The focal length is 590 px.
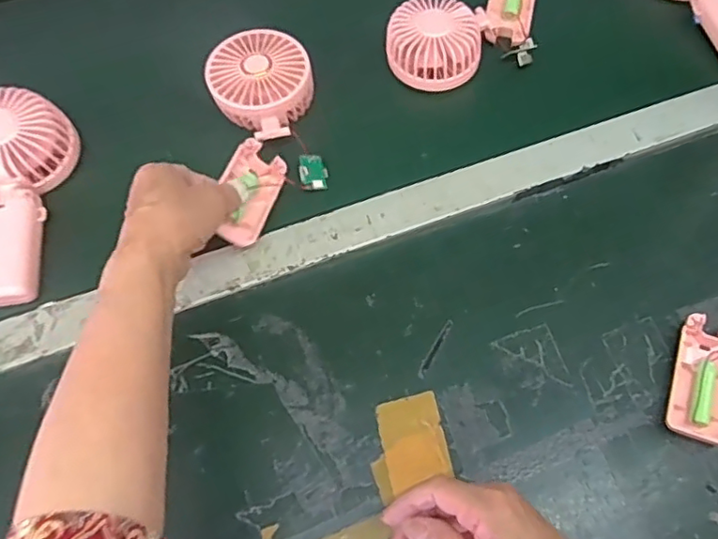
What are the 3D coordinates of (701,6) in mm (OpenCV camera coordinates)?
(348, -268, 554)

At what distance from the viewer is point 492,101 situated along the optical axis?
54.0 centimetres

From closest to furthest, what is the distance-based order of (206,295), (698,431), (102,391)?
(102,391) → (698,431) → (206,295)

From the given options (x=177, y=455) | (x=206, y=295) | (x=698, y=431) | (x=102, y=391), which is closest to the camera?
(x=102, y=391)

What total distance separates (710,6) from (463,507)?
539 mm

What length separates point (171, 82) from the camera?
799 mm

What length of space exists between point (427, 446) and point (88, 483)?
22.0cm

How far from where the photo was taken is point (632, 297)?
0.45 m

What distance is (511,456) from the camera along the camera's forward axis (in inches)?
15.95

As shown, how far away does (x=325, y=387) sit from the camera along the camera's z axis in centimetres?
44.4

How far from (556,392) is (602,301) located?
8.7 centimetres

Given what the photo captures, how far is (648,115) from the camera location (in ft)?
1.67

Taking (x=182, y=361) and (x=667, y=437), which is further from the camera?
(x=182, y=361)

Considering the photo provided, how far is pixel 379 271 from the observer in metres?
0.48

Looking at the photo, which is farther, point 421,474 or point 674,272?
point 674,272

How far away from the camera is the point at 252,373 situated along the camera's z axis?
0.46 meters

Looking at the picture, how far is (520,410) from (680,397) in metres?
0.12

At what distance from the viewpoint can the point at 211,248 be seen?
47.9cm

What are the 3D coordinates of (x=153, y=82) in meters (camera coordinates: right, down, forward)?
(-0.251, -0.234, 0.792)

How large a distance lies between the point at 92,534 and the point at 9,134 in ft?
1.24

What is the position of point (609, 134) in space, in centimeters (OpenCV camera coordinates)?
(22.7, -12.2, 50.4)

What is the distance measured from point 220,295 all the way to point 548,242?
10.63 inches
